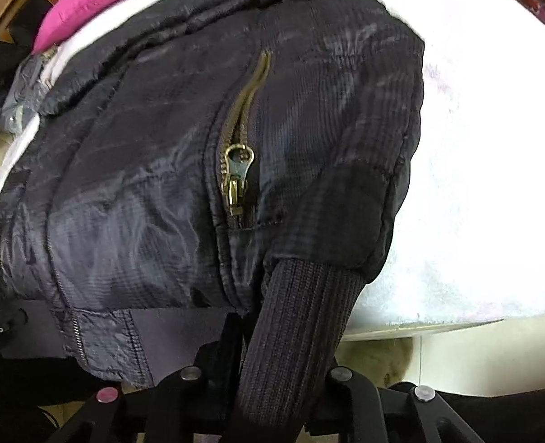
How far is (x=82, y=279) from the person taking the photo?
0.511 ft

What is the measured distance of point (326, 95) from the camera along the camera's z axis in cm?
12.3

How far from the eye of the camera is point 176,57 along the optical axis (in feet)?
0.656

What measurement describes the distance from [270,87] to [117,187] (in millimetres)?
103

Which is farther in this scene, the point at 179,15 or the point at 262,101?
the point at 179,15

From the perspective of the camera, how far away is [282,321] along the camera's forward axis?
0.074 m

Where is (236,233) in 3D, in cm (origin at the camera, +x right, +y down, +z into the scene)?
(-1.6, 0.5, 12.2)

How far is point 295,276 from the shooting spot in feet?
0.264

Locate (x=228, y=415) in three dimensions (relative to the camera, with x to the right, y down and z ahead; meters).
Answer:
(-0.011, 0.052, 0.061)

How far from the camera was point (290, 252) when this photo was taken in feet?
0.277

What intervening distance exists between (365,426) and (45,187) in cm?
26.5

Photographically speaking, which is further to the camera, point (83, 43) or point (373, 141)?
point (83, 43)

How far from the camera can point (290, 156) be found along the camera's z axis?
119mm

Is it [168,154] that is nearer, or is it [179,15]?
[168,154]

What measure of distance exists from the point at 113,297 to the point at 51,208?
0.089m

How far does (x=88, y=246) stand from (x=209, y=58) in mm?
158

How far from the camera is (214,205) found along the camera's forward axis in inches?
4.99
